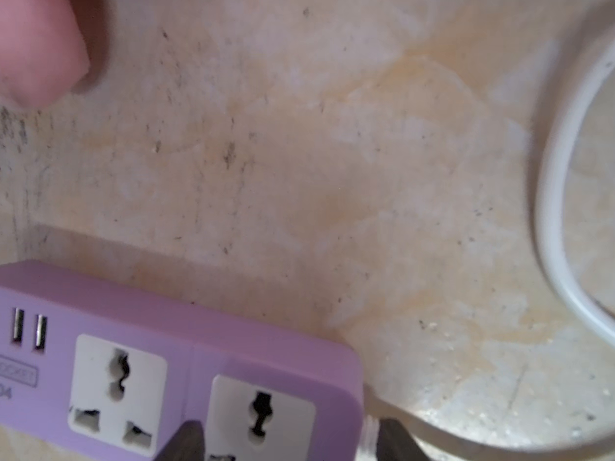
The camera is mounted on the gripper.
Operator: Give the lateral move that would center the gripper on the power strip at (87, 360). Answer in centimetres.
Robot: Left: 7 cm.
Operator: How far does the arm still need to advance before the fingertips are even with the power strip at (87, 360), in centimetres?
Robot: 2 cm.
